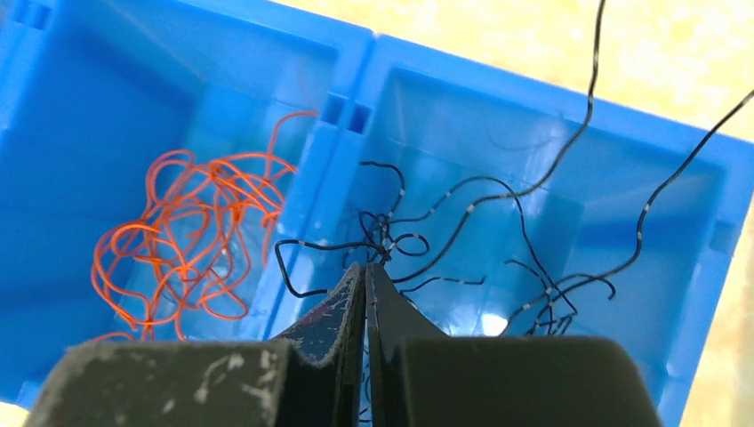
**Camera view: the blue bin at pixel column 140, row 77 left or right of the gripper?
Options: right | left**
left

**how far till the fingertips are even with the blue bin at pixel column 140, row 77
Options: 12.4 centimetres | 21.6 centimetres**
12.4 centimetres

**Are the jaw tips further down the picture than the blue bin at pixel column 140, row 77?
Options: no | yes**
yes

